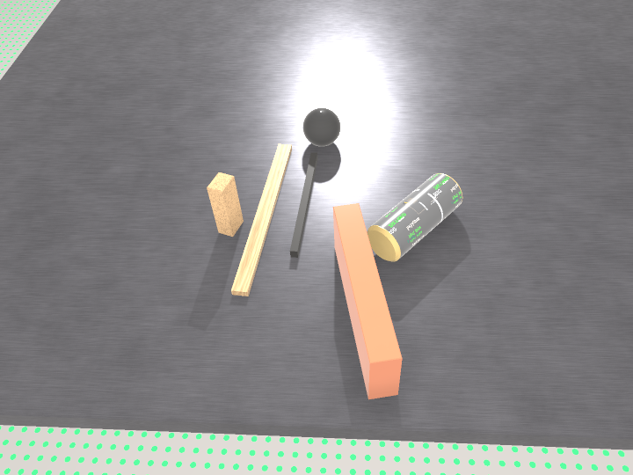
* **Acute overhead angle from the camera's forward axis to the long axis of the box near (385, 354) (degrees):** 5
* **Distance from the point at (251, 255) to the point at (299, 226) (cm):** 7.4
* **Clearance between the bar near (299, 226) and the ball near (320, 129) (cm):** 1.5
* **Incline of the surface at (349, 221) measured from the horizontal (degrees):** 0
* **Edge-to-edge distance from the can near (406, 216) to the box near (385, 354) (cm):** 0.9
